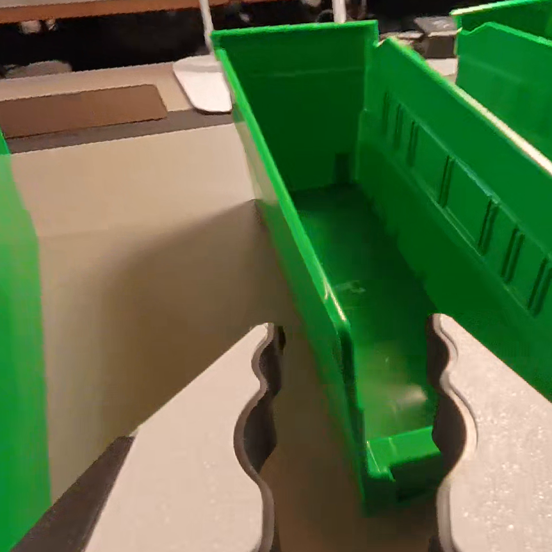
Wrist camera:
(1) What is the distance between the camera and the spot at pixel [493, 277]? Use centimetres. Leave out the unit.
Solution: 23.1
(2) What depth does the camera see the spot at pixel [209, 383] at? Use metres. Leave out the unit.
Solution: 0.107
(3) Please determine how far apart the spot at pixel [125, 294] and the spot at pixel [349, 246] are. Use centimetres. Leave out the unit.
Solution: 14.0
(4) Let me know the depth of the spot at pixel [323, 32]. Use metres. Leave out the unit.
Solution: 0.359
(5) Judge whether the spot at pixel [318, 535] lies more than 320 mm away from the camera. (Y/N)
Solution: N.
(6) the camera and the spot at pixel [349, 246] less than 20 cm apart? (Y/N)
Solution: N.
